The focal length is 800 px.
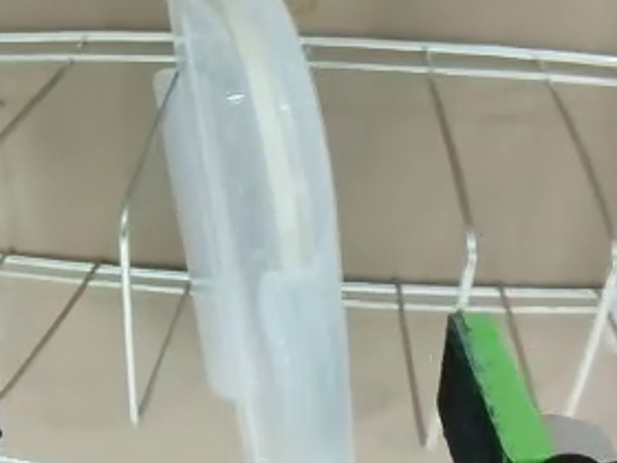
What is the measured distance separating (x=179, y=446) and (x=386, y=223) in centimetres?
14.2

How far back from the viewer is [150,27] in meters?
0.247

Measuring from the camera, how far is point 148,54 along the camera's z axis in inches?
9.88

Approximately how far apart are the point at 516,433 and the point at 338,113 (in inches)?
6.58

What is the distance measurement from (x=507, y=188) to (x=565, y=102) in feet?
0.117

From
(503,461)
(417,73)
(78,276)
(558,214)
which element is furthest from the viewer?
(78,276)

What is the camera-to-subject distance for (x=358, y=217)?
0.914 ft

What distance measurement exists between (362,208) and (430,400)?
0.306 ft

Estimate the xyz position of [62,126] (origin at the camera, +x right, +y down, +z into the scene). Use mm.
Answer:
(-84, -36, 266)

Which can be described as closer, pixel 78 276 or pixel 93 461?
pixel 78 276

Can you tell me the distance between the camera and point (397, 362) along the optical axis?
1.020 ft

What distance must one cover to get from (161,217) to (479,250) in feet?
0.373

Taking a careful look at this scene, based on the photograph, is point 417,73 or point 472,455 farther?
point 417,73

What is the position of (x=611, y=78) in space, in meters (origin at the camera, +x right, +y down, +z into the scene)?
(0.101, -0.048, 0.249)

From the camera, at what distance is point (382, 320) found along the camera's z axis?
0.987 ft

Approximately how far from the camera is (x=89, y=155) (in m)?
0.271

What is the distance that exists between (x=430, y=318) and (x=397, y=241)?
3.6 centimetres

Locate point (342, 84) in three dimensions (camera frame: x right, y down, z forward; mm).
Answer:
(11, -46, 254)

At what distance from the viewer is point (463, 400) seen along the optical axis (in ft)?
0.413

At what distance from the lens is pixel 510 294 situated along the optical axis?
292 millimetres

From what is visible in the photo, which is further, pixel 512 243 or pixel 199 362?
pixel 199 362

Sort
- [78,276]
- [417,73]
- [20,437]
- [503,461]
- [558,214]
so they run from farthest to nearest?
[20,437], [78,276], [558,214], [417,73], [503,461]

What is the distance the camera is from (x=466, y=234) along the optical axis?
0.920 ft
